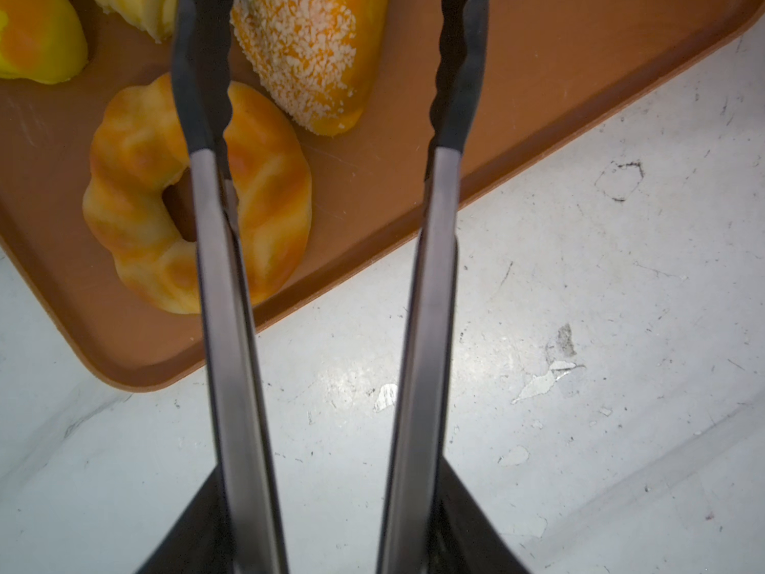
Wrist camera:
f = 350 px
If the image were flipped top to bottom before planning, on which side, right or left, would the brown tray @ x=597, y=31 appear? right
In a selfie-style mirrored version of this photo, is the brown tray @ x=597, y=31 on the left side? yes
